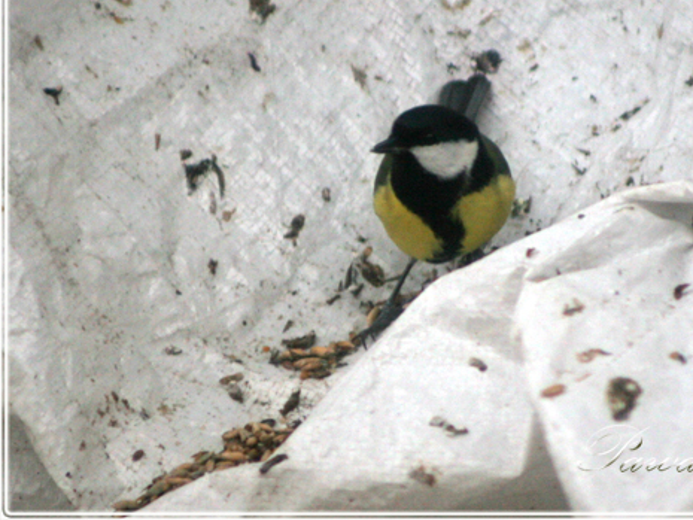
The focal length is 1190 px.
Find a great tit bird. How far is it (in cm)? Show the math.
Pixel: (440, 182)
Edge pixels: (380, 331), (470, 78)
Size in the image = sqrt((470 - 380)**2 + (331 - 78)**2) = 269 px
Physical size ~ 12.0 cm
Depth = focal length * physical size / size in the image = 1190 * 12.0 / 269 = 53.1 cm
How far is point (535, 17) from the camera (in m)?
0.577
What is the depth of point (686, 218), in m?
0.442
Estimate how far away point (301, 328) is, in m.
0.542
